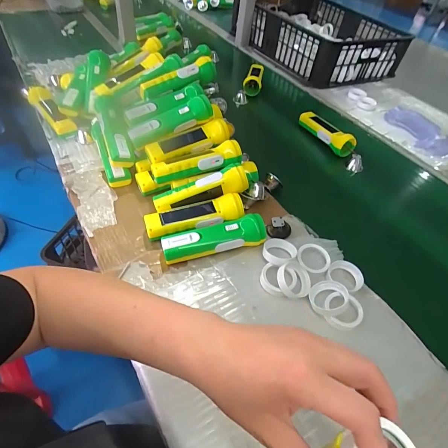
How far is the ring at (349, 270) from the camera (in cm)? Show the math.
Edge pixels: (329, 265), (363, 284)
Physical size ≈ 6.0 cm
Apparent size = √((363 − 329)² + (284 − 265)²) = 39 px
Focal length ≈ 300 px
Distance = focal length × physical size / apparent size = 300 × 6.0 / 39 = 46.2 cm
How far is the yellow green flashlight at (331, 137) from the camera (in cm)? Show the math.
Edge pixels: (298, 118), (354, 150)
Physical size ≈ 15.9 cm
Apparent size = √((354 − 298)² + (150 − 118)²) = 64 px
Distance = focal length × physical size / apparent size = 300 × 15.9 / 64 = 74.5 cm
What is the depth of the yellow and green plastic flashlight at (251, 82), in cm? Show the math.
Edge pixels: (255, 63), (251, 97)
Physical size ≈ 10.5 cm
Apparent size = √((255 − 251)² + (97 − 63)²) = 34 px
Distance = focal length × physical size / apparent size = 300 × 10.5 / 34 = 92.6 cm
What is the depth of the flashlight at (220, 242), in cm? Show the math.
Edge pixels: (162, 249), (266, 226)
Physical size ≈ 17.0 cm
Apparent size = √((266 − 162)² + (249 − 226)²) = 107 px
Distance = focal length × physical size / apparent size = 300 × 17.0 / 107 = 47.7 cm
